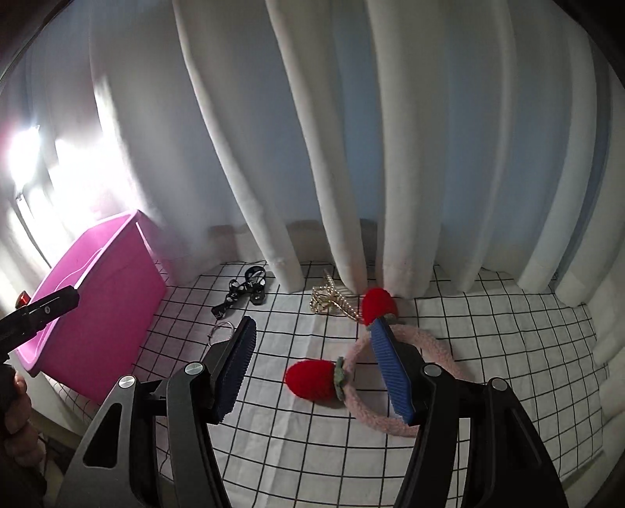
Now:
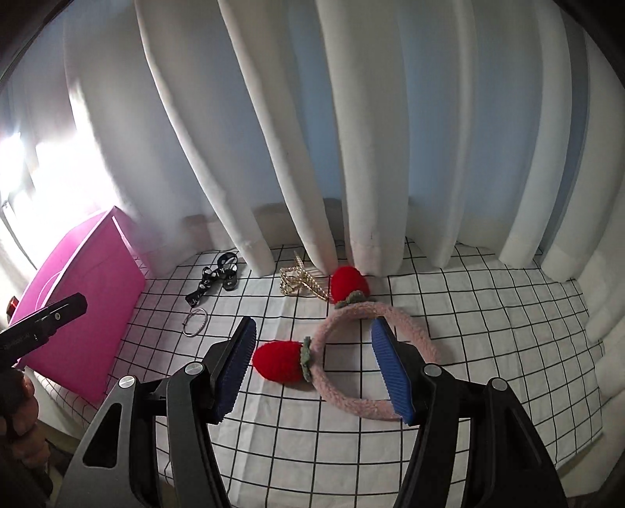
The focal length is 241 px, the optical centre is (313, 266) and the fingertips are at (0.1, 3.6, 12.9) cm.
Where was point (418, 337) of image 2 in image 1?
[444, 360]
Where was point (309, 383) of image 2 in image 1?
[341, 402]
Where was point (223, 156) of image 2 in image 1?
[263, 171]
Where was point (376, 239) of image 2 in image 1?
[410, 262]
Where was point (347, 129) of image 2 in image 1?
[394, 155]
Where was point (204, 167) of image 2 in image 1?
[242, 180]
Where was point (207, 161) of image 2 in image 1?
[245, 175]
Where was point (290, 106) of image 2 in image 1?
[339, 127]
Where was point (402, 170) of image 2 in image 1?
[441, 198]
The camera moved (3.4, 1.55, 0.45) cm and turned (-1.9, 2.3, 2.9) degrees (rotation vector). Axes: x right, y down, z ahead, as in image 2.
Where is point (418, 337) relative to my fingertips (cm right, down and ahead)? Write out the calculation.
Match in image 1: (444, 360)
Lens distortion: too large to triangulate
Depth by eye ~ 26.1 cm
Right of the camera ~ 12.8 cm
Down from the camera ~ 8.6 cm
Offset = (right, down, depth) - fingertips = (12.8, 8.6, 26.1) - (0.1, 3.6, 12.9) = (12.7, 5.0, 13.2) cm
Between the fingers? no
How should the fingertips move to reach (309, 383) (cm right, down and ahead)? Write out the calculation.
Match in image 1: (341, 402)
Lens distortion: too large to triangulate
Depth by eye ~ 26.4 cm
Right of the camera ~ -0.5 cm
Down from the camera ~ 14.0 cm
Offset = (right, down, depth) - fingertips = (-0.5, 14.0, 26.4) - (0.1, 3.6, 12.9) = (-0.6, 10.4, 13.5) cm
Between the fingers? no
